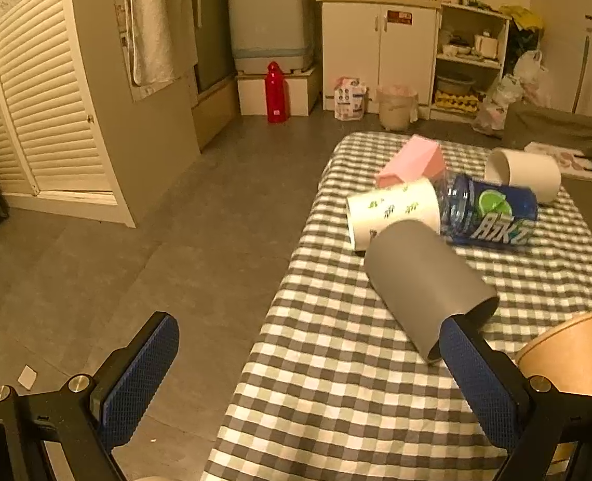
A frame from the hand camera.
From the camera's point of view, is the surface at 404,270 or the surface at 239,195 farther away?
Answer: the surface at 239,195
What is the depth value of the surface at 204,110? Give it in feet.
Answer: 5.4 feet
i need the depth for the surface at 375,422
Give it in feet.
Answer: 0.6 feet
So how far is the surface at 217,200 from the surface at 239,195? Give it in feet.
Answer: 0.3 feet
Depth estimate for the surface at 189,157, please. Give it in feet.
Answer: 5.0 feet
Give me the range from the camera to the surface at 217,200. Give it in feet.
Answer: 4.3 feet
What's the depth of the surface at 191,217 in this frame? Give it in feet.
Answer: 4.0 feet
